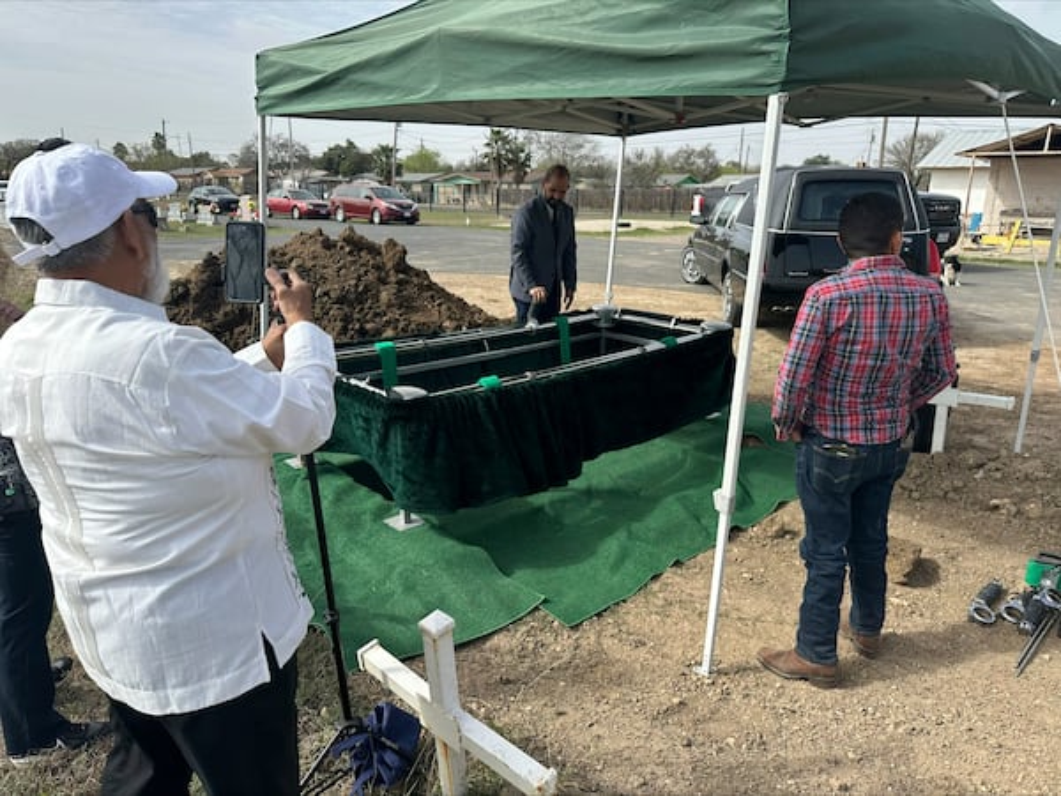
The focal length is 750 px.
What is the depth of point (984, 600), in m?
3.215
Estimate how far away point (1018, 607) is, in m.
3.121
